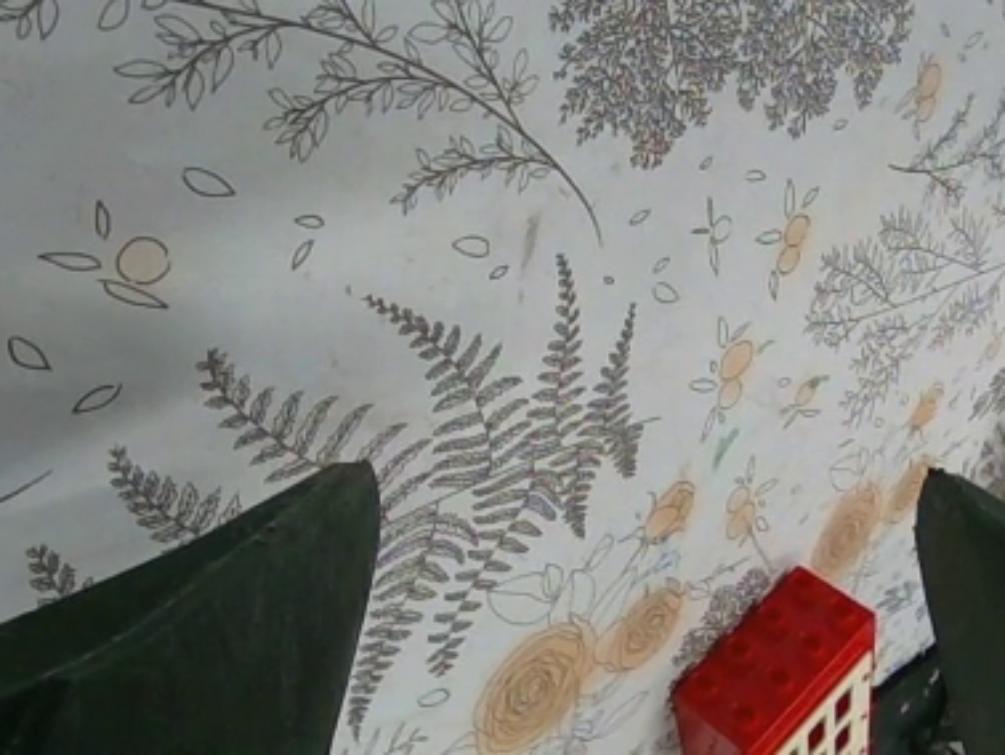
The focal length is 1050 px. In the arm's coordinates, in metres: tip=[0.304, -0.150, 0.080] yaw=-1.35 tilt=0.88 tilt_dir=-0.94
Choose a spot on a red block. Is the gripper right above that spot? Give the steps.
Red block: at (775, 708)
Spot straight below the gripper: (391, 341)
Offset right in the image ≈ 0.093 m
Offset up in the image ≈ -0.158 m
Image right, in the arm's axes = (cos(yaw), sin(yaw)) = (cos(-1.35), sin(-1.35)) = (0.219, -0.976)
Image up, in the arm's axes = (-sin(yaw), cos(yaw)) = (0.976, 0.219)
Move = offset right × image right + offset up × image up = 0.093 × (0.219, -0.976) + (-0.158) × (0.976, 0.219) = (-0.134, -0.125) m
New position = tip + move = (0.304, -0.150) + (-0.134, -0.125) = (0.170, -0.275) m
Length of the move = √((-0.134)² + (-0.125)²) = 0.183 m
Lined up (within 0.02 m)? 0.183 ≥ 0.02, so no
